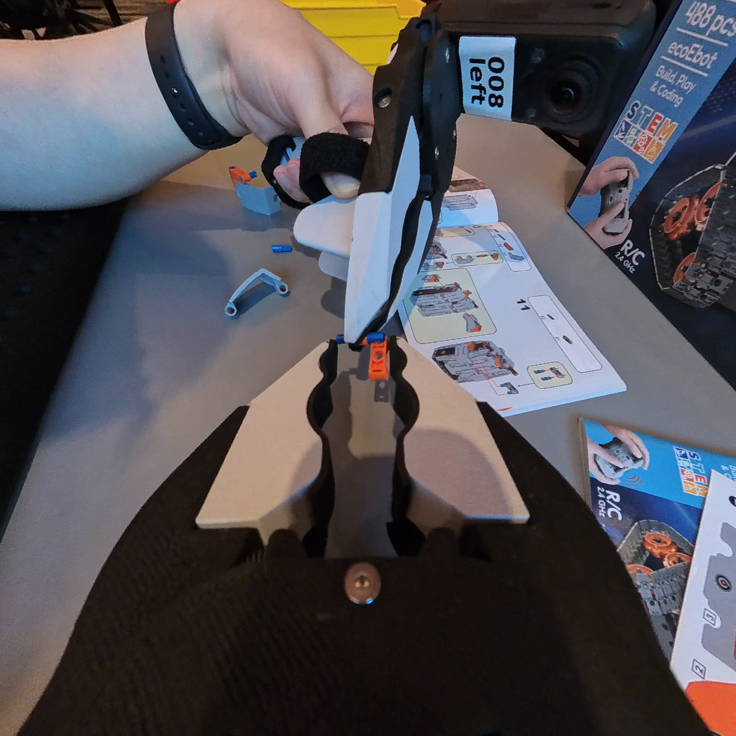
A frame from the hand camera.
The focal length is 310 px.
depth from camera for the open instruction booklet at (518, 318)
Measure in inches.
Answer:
9
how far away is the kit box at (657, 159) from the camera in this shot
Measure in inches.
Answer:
9
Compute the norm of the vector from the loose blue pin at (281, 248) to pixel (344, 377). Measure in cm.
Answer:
14
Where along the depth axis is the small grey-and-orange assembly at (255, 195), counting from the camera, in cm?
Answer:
28
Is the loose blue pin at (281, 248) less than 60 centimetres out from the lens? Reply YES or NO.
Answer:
YES
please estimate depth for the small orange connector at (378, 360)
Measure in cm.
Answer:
14
